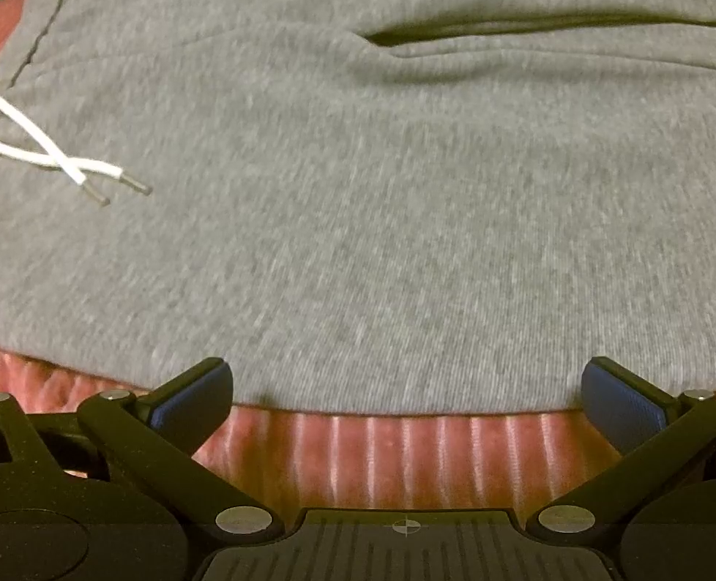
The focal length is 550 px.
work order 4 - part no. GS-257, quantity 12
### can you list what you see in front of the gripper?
there's a grey piece of fabric that looks like clothing, with white cords that have metal-looking tips, on a ridged pinkish-red surface.

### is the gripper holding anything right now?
no, its jaws are open and empty

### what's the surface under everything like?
it's a soft-looking pinkish-red surface with ridges running along it.

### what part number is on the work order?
the part number is GS-257.

### If I drew a straight line from the spot at (586,153) to the spot at (60,162), how long would it be, in cm? Format: JSON
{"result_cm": 27.2}

### What's nearer the camera in this picture, the spot at (151,302) or the spot at (551,118)? Format: JSON
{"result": "spot at (151,302)"}

### Camera-to-spot at (60,162) range, in cm? Format: JSON
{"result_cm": 26.7}

